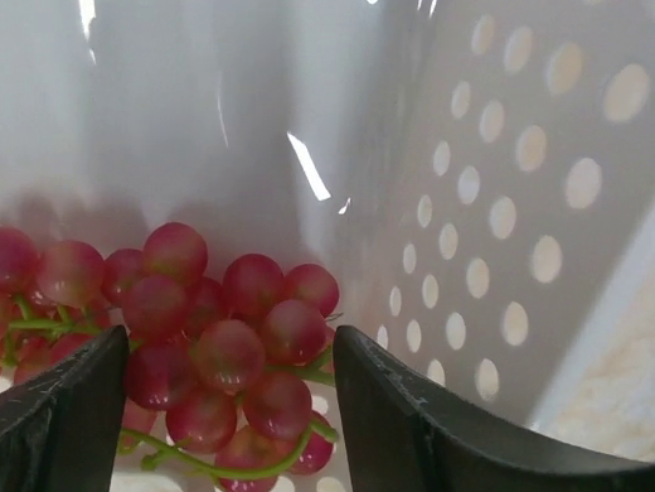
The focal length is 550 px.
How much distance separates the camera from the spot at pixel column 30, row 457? 0.069 m.
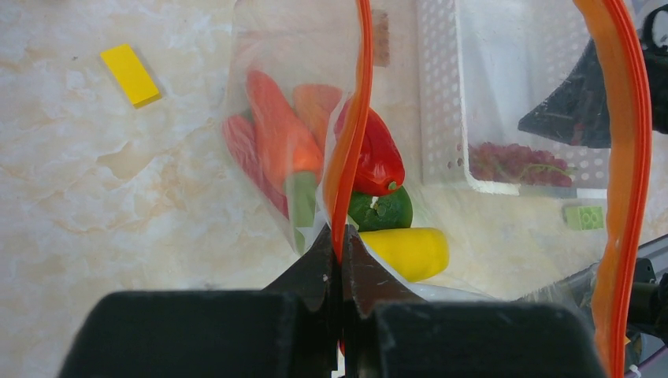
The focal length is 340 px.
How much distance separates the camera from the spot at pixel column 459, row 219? 0.401 m.
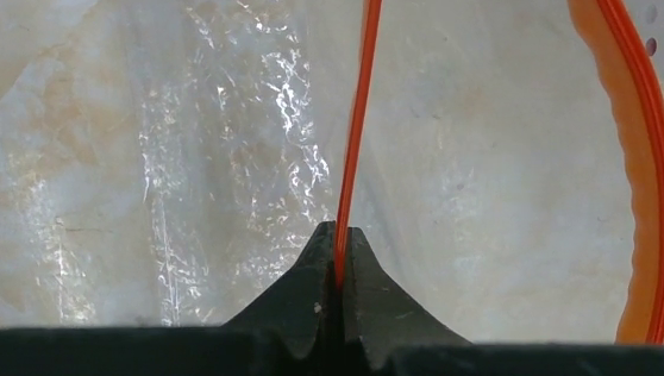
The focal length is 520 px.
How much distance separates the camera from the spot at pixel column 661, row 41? 0.222 m.
